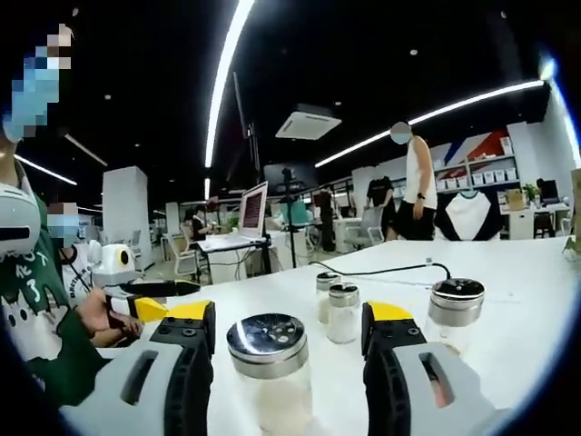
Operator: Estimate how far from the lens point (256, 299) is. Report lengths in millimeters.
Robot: Point (256, 299) sits about 458 mm away.
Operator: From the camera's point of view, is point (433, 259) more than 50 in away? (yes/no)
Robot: no
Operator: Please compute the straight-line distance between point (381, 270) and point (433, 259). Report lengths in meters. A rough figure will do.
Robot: Roughly 0.22 m.
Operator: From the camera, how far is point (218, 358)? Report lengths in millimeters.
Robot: Point (218, 358) sits about 215 mm away.
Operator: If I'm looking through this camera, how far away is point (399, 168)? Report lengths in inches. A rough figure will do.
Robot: Somewhere near 190 in.
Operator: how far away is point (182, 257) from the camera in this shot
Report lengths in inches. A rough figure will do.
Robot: The depth is 90 in.
